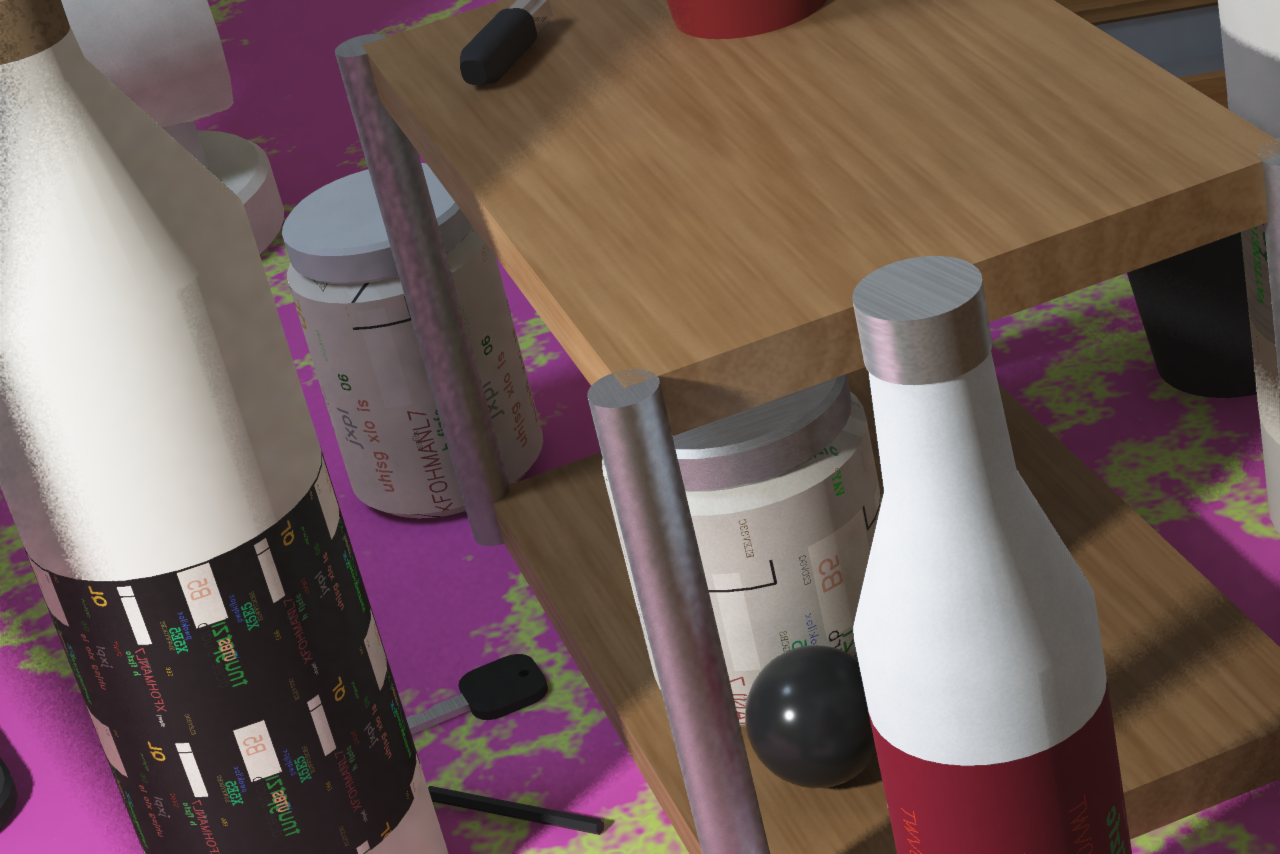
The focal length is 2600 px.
[request] 1 m: is the plug near (503, 41) farther than that from the camera? (yes/no)
[reply] no
[request] What is the depth value of the jar near (386, 349)? Measure in metres. Tell me briefly.
[reply] Depth: 0.959 m.
[request] Depth check: is the spot at (987, 757) in front of the ball near (811, 717) from the camera's point of view? (yes/no)
[reply] yes
[request] I need the actual distance from the key near (489, 692) to the ball near (811, 717), not the on-screen one. Measure in metres. Tell me briefly.
[reply] approx 0.164 m
